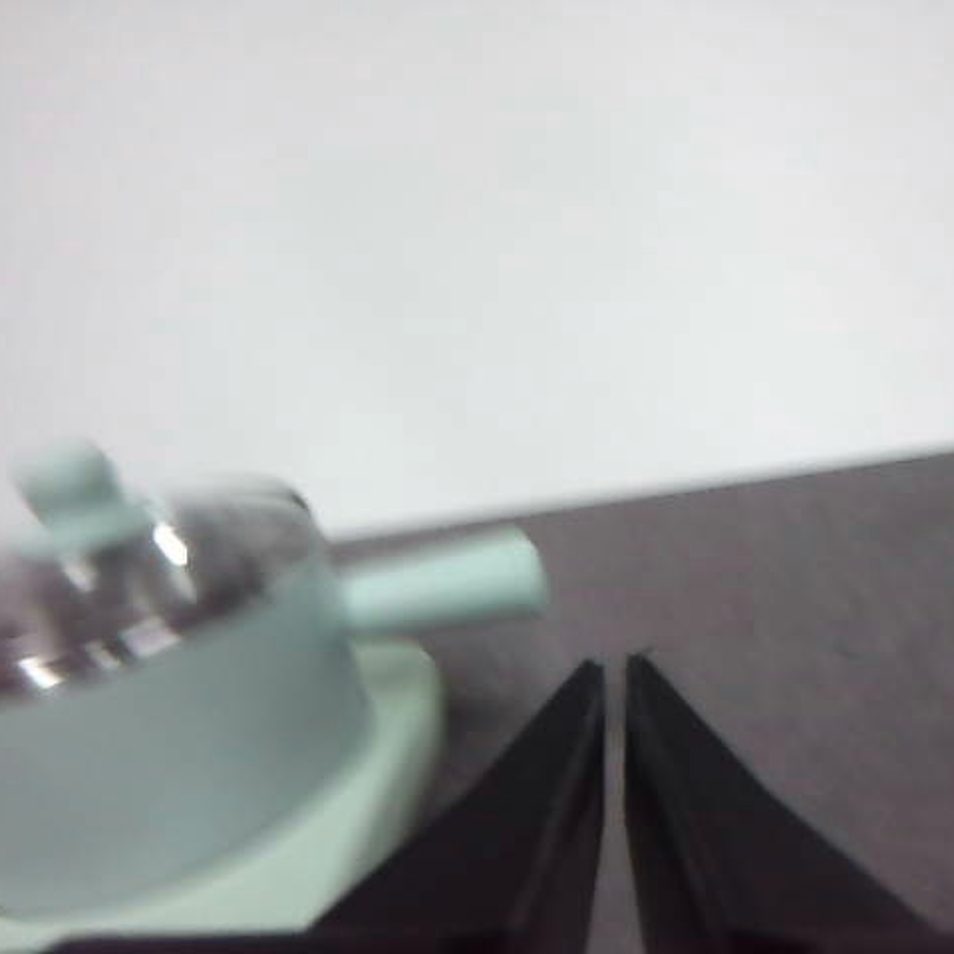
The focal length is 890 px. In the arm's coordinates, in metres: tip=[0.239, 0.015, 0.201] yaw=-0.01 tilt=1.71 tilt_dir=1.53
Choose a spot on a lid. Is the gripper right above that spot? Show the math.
Lid: pixel (124, 577)
Where the gripper would land: below the image
Offset right in the image: about -0.175 m
Offset up in the image: about 0.183 m
Image right, in the arm's axes = (cos(yaw), sin(yaw)) = (cos(-0.01), sin(-0.01)) = (1.000, -0.010)
Image up, in the arm's axes = (-sin(yaw), cos(yaw)) = (0.010, 1.000)
Move = offset right * image right + offset up * image up = -0.175 * (1.000, -0.010) + 0.183 * (0.010, 1.000) = (-0.173, 0.185) m
New position = tip + move = (0.239, 0.015) + (-0.173, 0.185) = (0.066, 0.200) m
Length of the move = sqrt((-0.173)^2 + 0.185^2) = 0.253 m
Lined up (within 0.02 m)? 0.253 >= 0.02, so no
